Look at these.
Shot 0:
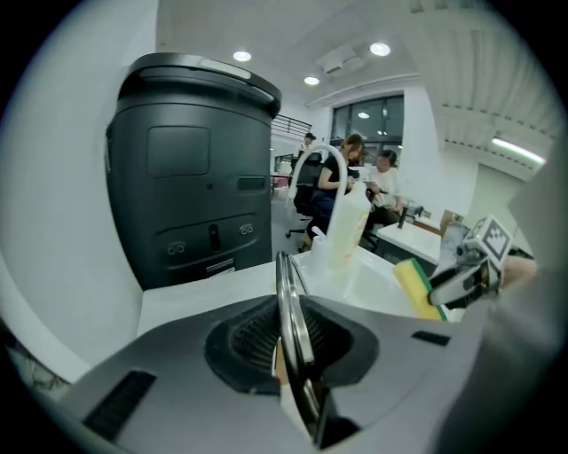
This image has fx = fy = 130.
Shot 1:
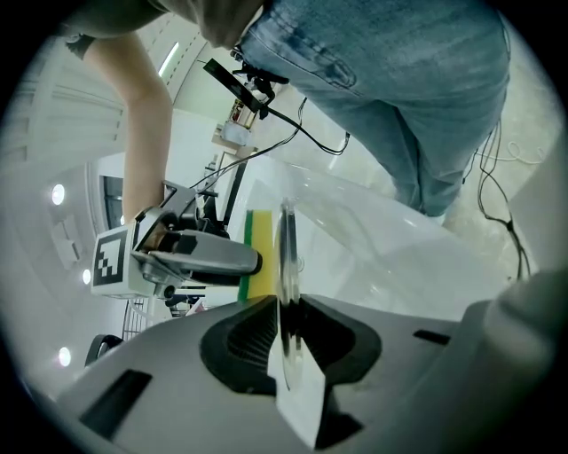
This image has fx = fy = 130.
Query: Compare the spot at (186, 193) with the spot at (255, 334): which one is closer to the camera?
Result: The spot at (255, 334)
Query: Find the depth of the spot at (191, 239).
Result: About 10 cm
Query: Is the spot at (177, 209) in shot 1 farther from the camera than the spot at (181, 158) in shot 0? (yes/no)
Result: No
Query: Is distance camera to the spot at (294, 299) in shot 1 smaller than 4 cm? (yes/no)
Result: No
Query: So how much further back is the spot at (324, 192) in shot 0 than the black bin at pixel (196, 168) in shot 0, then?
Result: About 85 cm
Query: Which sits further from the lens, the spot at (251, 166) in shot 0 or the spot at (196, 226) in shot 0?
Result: The spot at (251, 166) in shot 0
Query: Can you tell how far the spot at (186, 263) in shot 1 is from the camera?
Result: About 9 cm
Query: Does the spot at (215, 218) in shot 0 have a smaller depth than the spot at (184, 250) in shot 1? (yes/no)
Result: No
